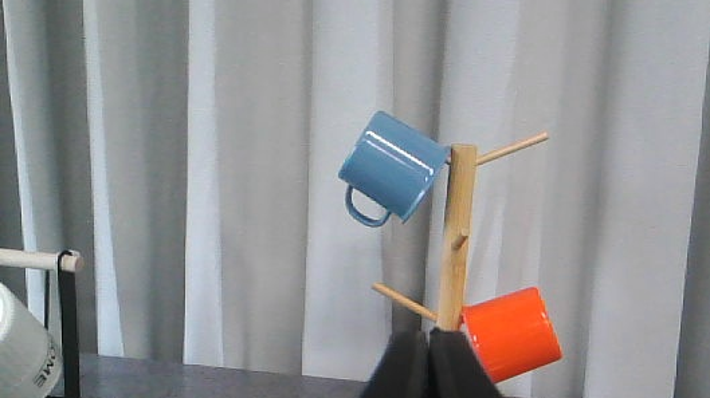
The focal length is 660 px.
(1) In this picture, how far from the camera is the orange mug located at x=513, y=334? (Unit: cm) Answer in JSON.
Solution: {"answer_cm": 53.6}
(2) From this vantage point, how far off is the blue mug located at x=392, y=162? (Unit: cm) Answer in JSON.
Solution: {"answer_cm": 50.5}
